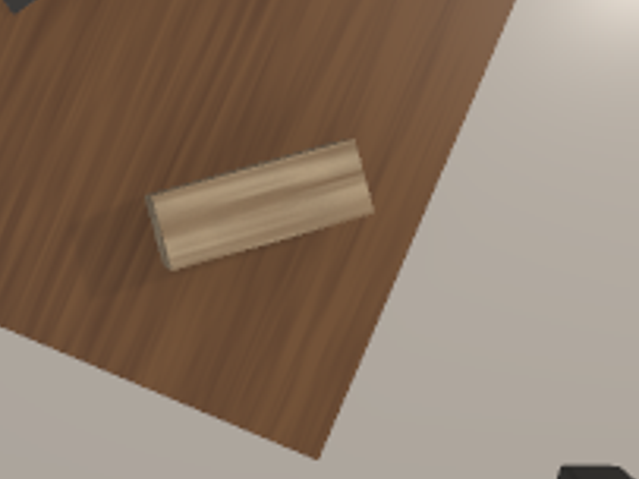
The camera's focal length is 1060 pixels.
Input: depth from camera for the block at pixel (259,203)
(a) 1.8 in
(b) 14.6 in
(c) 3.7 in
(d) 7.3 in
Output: (b)
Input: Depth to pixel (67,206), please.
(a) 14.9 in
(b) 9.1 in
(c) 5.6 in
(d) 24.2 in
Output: (a)
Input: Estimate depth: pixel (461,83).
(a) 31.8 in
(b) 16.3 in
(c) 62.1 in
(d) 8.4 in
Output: (b)
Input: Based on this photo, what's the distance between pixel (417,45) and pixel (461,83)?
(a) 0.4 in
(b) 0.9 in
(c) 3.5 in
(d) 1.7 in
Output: (b)
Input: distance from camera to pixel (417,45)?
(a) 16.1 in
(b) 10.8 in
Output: (a)
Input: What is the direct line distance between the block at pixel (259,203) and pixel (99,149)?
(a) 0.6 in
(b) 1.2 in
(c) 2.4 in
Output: (c)
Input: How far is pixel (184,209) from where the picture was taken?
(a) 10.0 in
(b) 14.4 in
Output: (b)
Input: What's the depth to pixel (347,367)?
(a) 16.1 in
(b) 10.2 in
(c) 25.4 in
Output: (a)
